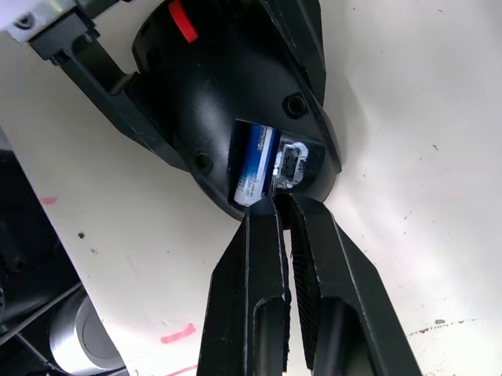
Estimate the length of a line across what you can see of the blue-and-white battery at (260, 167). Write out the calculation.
Real span: about 1.2 cm
Endpoints: (243, 163), (271, 170)
Apparent span = sqrt((271 - 243)^2 + (170 - 163)^2) = 29 px
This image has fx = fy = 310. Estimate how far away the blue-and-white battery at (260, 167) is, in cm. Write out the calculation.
Depth = focal length * real span / apparent span = 310 * 1.2 / 29 = 12.8 cm
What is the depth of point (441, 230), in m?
0.140
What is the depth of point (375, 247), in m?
0.145
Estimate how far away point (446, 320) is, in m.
0.144
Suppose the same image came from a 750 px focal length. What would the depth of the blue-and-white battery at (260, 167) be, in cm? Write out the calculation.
Depth = focal length * real span / apparent span = 750 * 1.2 / 29 = 31.0 cm
